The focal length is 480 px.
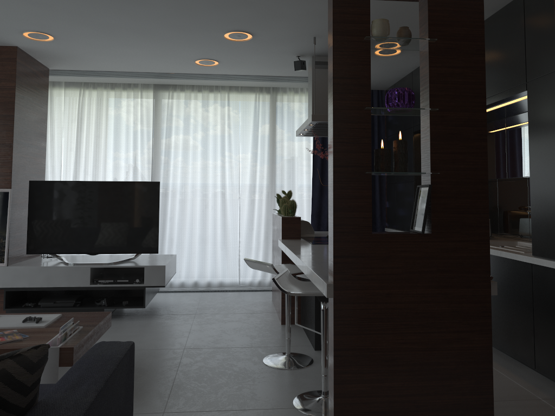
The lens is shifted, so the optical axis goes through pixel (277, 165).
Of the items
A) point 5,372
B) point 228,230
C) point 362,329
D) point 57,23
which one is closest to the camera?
point 5,372

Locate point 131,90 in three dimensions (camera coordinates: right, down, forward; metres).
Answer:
(-1.85, -0.96, 6.09)

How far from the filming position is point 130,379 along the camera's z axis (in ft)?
6.73

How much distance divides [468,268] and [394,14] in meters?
2.23

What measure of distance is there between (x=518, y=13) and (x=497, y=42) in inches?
11.7

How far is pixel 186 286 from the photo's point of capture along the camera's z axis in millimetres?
5932

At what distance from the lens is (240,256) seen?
19.8 ft

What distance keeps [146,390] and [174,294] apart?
280 centimetres

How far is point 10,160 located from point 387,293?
381 centimetres

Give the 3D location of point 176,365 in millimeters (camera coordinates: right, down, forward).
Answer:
(-681, 1357, 3244)

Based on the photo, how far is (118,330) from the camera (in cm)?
409

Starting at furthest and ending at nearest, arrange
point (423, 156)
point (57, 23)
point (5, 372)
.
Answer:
1. point (57, 23)
2. point (423, 156)
3. point (5, 372)

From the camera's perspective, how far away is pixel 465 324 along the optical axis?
2.15 metres

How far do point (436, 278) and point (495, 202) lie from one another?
307cm

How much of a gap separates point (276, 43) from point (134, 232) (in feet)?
7.41

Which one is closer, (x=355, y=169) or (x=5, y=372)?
(x=5, y=372)

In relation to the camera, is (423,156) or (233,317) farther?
(233,317)

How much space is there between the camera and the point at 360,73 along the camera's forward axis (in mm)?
2181

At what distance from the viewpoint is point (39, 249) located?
14.9 ft

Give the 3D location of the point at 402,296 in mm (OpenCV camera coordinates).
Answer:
(558, 585, 2131)

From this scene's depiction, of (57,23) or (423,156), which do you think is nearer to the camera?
(423,156)

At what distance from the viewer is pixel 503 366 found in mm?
3257

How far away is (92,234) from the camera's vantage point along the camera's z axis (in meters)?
4.61
